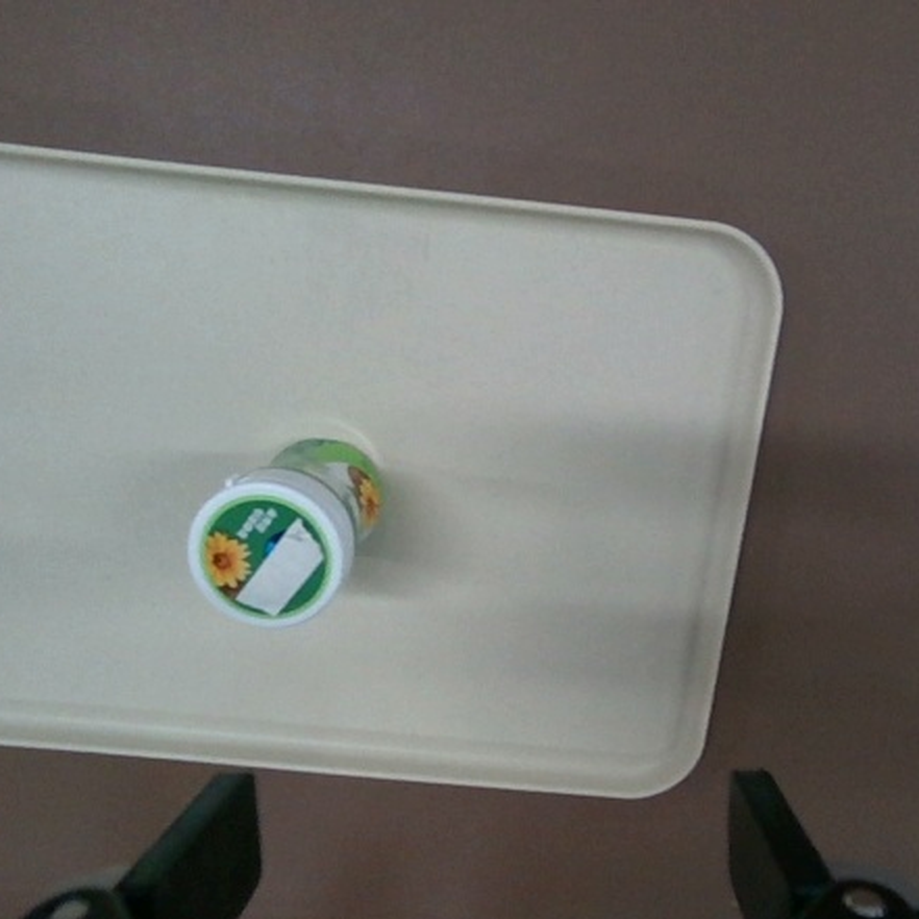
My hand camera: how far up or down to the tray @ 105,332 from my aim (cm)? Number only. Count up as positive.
10.0
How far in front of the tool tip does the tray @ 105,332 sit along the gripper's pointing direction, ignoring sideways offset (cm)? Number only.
19.4
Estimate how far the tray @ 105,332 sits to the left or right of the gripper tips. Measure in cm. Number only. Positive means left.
17.7
